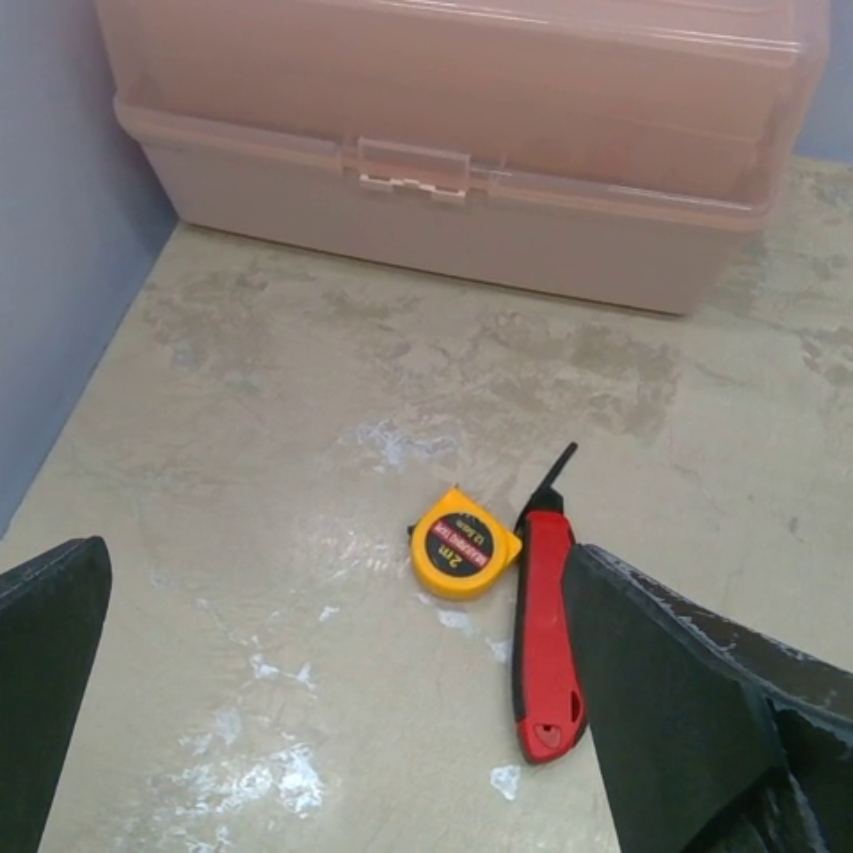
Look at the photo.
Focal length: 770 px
Kindly provide the distance between the peach plastic toolbox at x=521, y=143 and the yellow tape measure at x=464, y=546. Give it in cm. Answer in JSON. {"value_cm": 23.8}
Guess how far the peach plastic toolbox is from the lens. Give it in cm. Answer in JSON. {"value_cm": 44.6}
Is the yellow tape measure small enough across to fit a 9 cm opening? Answer in JSON. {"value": true}
The red utility knife is how far from the camera, in cm? Answer in JSON. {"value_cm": 41.0}
